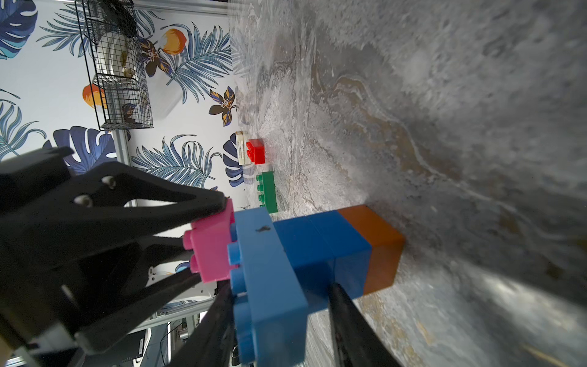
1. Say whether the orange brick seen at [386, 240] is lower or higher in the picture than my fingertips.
higher
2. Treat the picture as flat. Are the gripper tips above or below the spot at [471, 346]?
above
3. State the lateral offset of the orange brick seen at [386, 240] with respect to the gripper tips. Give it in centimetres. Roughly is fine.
5 centimetres to the right
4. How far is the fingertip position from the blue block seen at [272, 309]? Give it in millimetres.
34 millimetres
